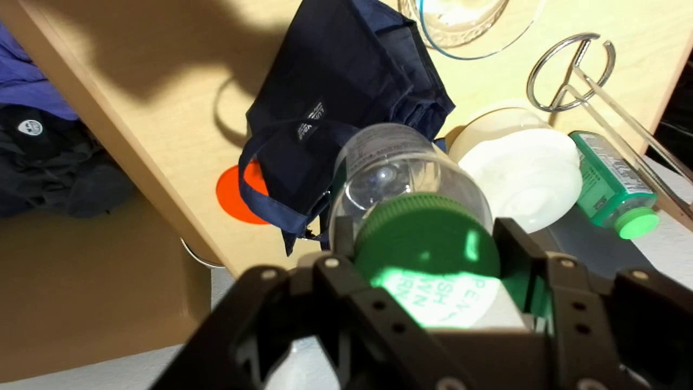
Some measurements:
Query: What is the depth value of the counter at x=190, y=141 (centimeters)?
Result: The counter at x=190, y=141 sits about 62.8 cm away.
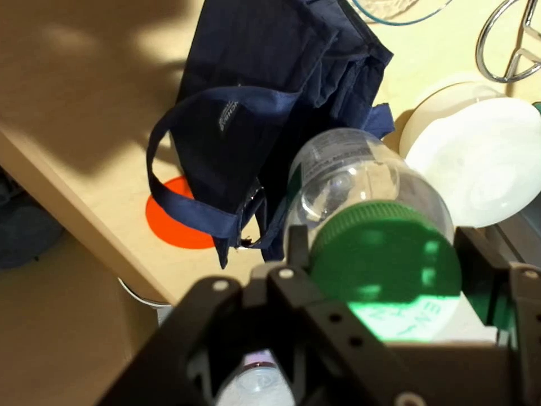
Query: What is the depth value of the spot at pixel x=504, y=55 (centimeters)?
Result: The spot at pixel x=504, y=55 sits about 58.7 cm away.
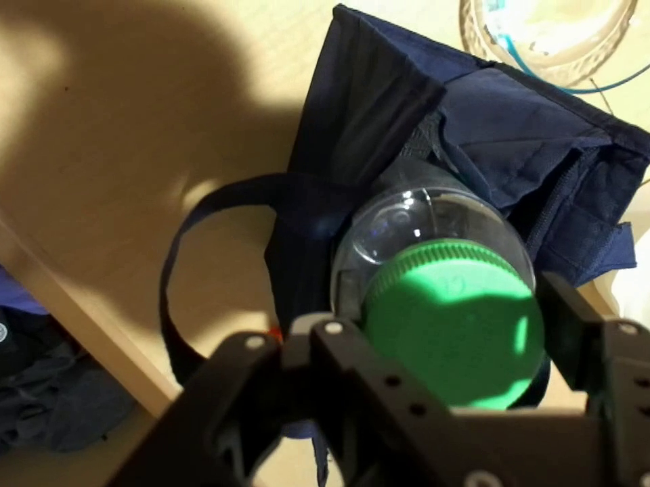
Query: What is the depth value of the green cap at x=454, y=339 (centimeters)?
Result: The green cap at x=454, y=339 sits about 14.6 cm away.
